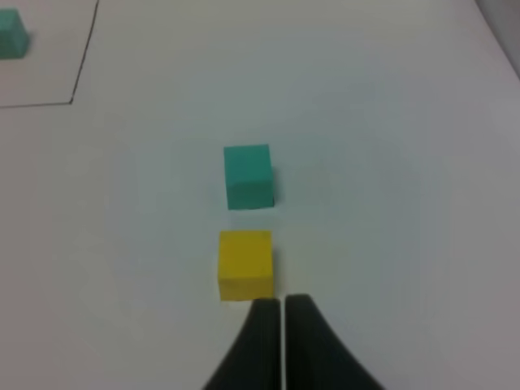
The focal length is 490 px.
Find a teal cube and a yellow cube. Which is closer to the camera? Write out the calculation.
Teal cube: pixel (248, 175), depth ≈ 41.4 cm
Yellow cube: pixel (245, 263), depth ≈ 36.3 cm
Comparison: 36.3 < 41.4
Closer: yellow cube
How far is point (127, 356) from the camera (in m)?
0.359
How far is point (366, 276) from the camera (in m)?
0.402
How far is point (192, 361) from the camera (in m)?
0.358
